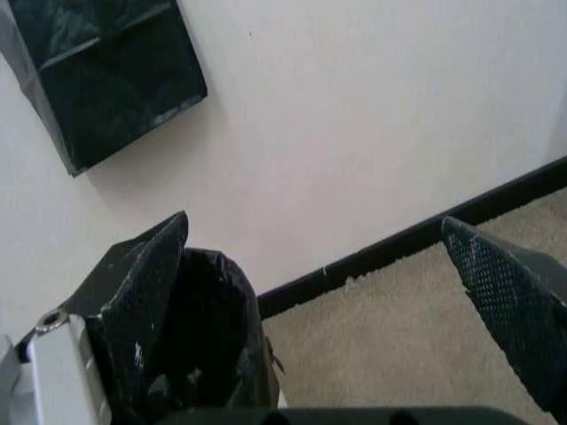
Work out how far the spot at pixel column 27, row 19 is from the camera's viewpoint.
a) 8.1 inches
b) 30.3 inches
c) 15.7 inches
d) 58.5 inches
c)
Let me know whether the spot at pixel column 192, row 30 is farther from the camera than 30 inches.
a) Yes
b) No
b)
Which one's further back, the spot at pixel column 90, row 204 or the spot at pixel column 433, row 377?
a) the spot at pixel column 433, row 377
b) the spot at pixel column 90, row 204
b)
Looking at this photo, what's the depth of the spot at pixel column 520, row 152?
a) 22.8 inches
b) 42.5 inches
a)
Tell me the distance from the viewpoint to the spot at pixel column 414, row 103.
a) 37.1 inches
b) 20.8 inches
b)
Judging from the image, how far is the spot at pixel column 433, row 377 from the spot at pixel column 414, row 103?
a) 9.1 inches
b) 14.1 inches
b)
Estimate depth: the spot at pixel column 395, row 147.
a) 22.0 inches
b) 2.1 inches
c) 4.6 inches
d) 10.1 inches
a)
